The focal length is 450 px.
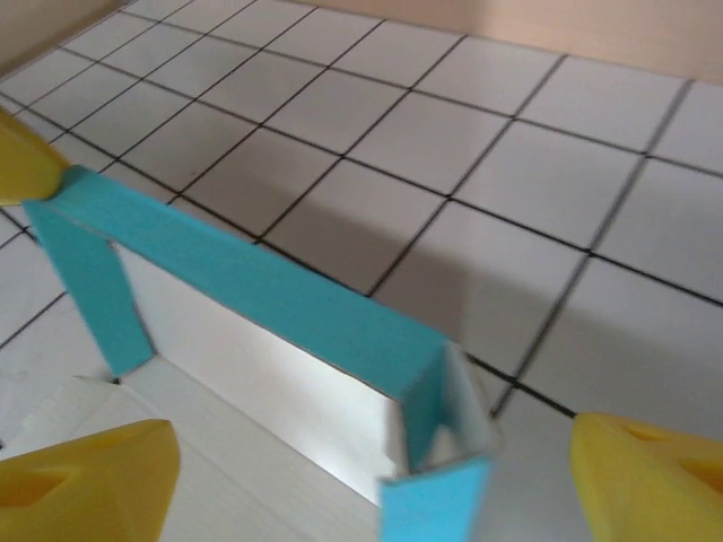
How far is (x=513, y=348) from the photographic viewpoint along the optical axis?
0.811 ft

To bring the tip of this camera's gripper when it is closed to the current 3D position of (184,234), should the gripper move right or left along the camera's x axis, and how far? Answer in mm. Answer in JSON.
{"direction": "left", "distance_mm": 67}

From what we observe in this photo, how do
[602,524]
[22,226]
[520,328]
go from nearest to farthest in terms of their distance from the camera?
[602,524] → [520,328] → [22,226]

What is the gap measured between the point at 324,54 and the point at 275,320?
41.5 cm

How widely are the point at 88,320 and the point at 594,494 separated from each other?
250mm

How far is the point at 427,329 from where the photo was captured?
0.12 metres

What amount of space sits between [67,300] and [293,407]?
223mm

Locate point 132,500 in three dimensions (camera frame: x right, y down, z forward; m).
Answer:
(-0.040, 0.039, 0.078)

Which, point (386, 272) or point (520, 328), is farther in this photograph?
point (386, 272)

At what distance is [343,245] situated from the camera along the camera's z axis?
0.31m

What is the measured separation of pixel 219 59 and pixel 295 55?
93 millimetres

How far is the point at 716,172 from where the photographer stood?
0.29 meters

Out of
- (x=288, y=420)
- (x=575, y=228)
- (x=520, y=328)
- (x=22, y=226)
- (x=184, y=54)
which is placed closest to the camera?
(x=288, y=420)

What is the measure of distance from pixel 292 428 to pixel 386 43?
0.40m

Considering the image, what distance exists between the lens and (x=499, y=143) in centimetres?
34.3

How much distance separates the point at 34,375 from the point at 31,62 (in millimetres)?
500

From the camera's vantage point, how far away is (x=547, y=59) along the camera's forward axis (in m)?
0.39

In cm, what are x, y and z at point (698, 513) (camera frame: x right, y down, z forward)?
(4.5, 3.1, 5.8)

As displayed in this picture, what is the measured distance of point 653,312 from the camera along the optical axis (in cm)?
24.5

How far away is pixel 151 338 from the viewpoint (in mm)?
273

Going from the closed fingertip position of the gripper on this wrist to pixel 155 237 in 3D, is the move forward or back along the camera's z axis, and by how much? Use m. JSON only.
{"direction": "forward", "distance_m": 0.071}

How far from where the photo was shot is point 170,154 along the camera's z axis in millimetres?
409

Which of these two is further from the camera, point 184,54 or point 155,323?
point 184,54

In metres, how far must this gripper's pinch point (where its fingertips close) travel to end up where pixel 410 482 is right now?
0.03

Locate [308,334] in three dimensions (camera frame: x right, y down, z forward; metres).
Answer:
(-0.014, 0.016, 0.122)

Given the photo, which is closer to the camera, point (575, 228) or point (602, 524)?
point (602, 524)

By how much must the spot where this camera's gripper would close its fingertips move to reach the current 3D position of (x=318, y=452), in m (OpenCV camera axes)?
(-0.023, 0.052, 0.125)
